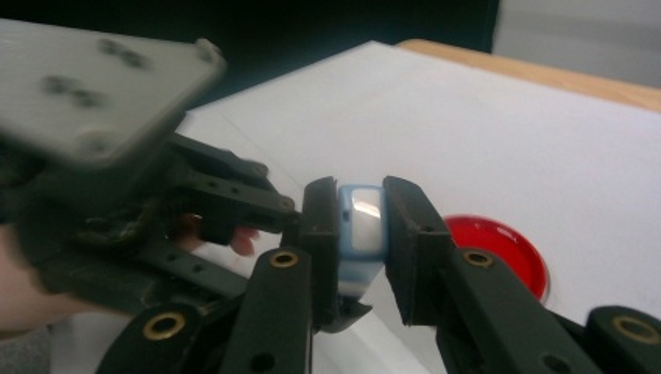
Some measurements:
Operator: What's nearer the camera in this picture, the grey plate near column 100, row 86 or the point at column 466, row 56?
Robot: It's the grey plate near column 100, row 86.
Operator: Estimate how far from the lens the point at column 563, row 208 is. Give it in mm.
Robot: The depth is 238 mm.
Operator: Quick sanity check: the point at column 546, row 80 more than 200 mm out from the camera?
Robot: Yes.
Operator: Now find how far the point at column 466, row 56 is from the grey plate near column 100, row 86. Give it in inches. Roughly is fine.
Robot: Straight line: 21 in.
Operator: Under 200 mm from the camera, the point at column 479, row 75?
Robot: No.
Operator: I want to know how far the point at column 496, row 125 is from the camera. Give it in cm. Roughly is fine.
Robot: 33 cm from the camera.
